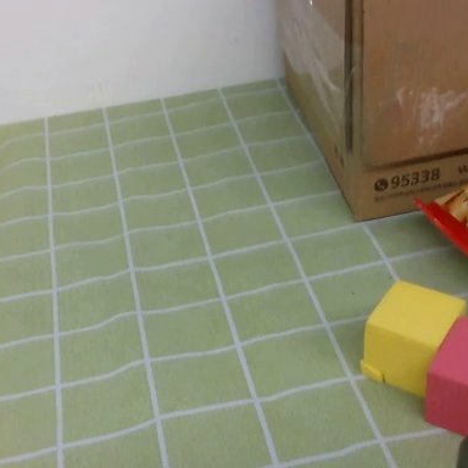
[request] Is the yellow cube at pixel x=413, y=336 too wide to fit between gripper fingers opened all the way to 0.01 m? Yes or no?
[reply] yes
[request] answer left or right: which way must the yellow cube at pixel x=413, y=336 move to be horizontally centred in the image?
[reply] left
